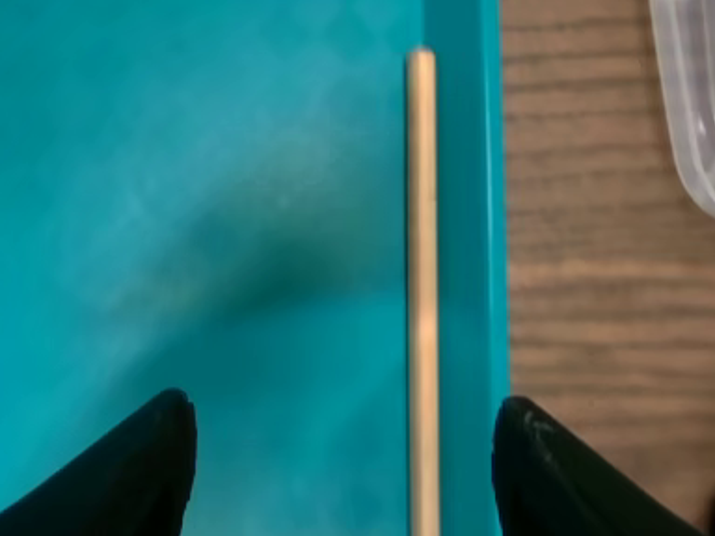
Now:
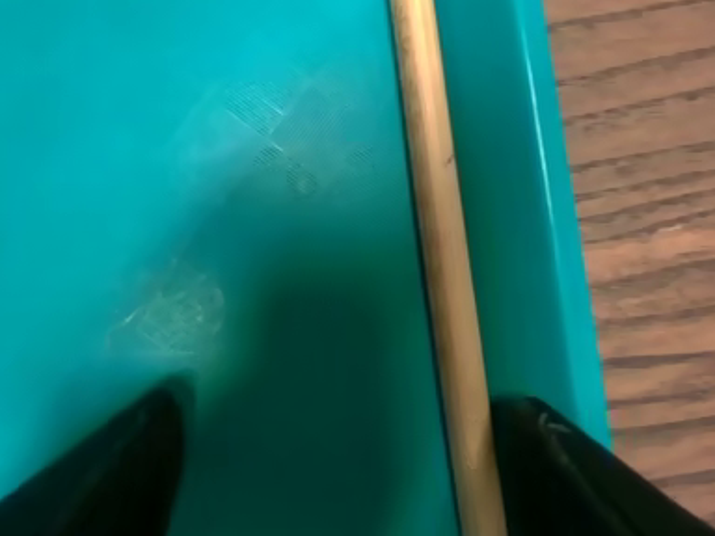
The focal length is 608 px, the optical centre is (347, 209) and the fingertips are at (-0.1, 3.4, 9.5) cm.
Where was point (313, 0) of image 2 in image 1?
[355, 79]
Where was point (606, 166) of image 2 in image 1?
[536, 214]
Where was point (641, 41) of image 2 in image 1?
[569, 134]
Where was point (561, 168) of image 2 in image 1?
[501, 208]
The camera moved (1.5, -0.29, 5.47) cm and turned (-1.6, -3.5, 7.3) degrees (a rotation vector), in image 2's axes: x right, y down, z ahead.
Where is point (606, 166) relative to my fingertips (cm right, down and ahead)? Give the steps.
In image 1: (536, 214)
Lens distortion: small
With the camera's turn undone = (536, 214) rotated by (1.6, 3.5, -7.3) degrees = (576, 170)
Shift in x = 576 - 606 = -30 px
Pixels from centre = 576 - 347 = 229 px
Depth = (focal length * move right - pixels from centre * move ahead) / shift = (608 * 1.5 - 229 * 5.47) / (-30) = (912 - 1252.63) / (-30) = -340.63 / (-30) = 11.4 cm
Right of the camera = (x - centre x) * depth / focal length = (606 - 347) * 11.4 / 608 = 4.9 cm
Down from the camera = (y - centre y) * depth / focal length = (166 - 209) * 11.4 / 608 = -0.8 cm
From the fingertips = (right, down, depth) - fingertips = (4.9, -0.8, 11.4) - (-0.1, 3.4, 9.5) = (5.0, -4.2, 1.9) cm
Would closing now pinch that exact spot? no
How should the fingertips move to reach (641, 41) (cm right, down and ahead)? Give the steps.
In image 1: (569, 134)
Lens distortion: small
With the camera's turn undone = (569, 134) rotated by (1.6, 3.5, -7.3) degrees = (600, 84)
Shift in y = 84 - 41 = 43 px
Pixels from centre = 84 - 209 = -125 px
Depth = (focal length * move down - pixels from centre * move ahead) / shift = (608 * (-0.29) - (-125) * 5.47) / 43 = (-176.32 - (-683.75)) / 43 = 507.43 / 43 = 11.8 cm
Right of the camera = (x - centre x) * depth / focal length = (641 - 347) * 11.8 / 608 = 5.7 cm
Down from the camera = (y - centre y) * depth / focal length = (41 - 209) * 11.8 / 608 = -3.3 cm
From the fingertips = (right, down, depth) - fingertips = (5.7, -3.3, 11.8) - (-0.1, 3.4, 9.5) = (5.8, -6.7, 2.3) cm
Would closing now pinch that exact spot? no
